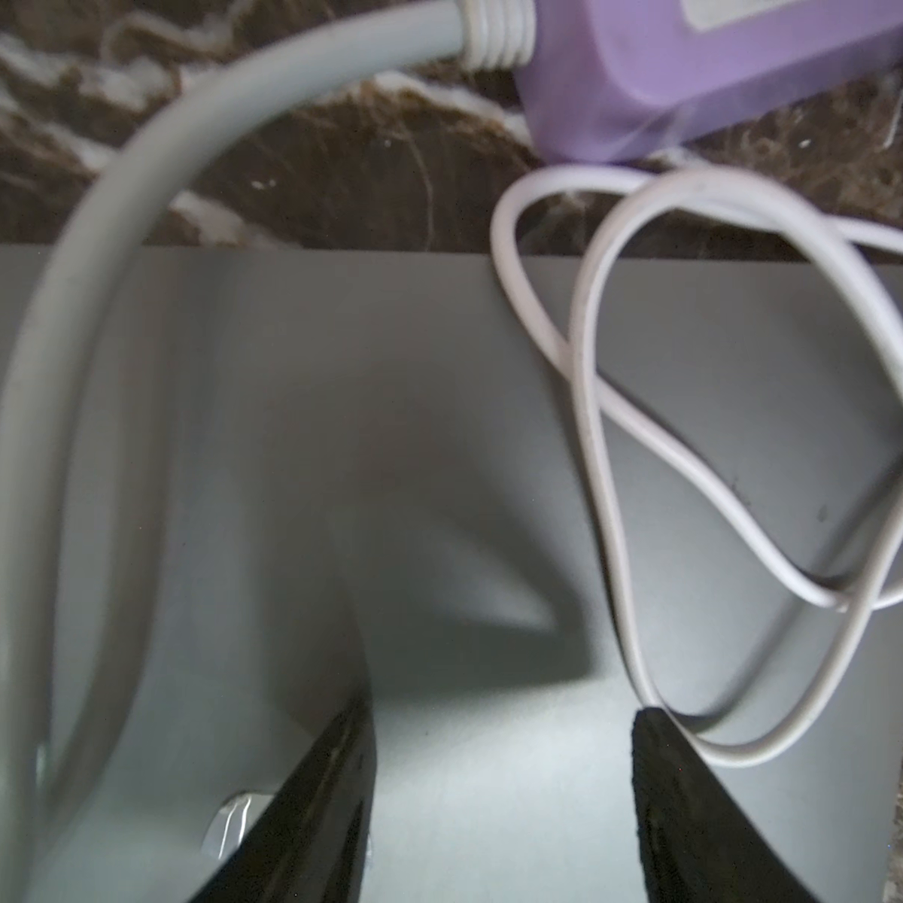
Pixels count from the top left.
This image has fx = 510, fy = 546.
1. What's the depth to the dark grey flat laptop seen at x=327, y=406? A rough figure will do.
Close to 87 mm.
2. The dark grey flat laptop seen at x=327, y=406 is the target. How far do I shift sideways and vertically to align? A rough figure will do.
That's 29 mm to the left and 55 mm up.
